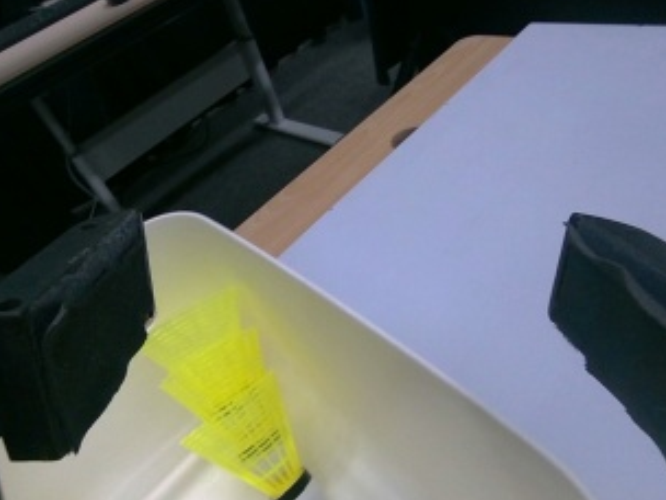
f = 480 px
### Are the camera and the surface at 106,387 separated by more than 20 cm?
no

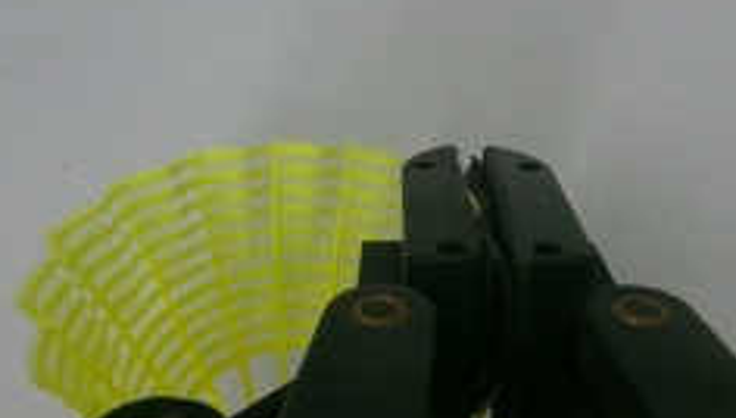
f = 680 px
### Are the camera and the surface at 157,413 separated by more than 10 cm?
no

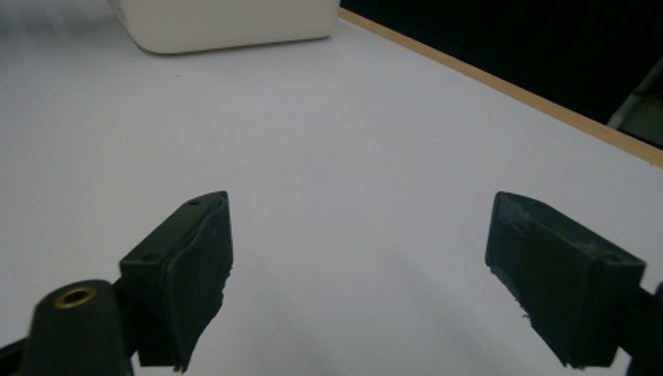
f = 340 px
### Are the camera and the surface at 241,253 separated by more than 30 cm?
no

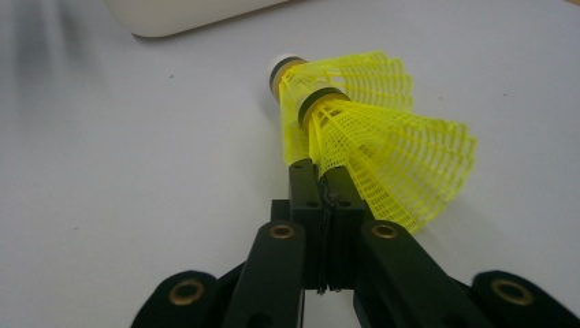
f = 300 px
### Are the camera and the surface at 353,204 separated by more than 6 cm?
yes

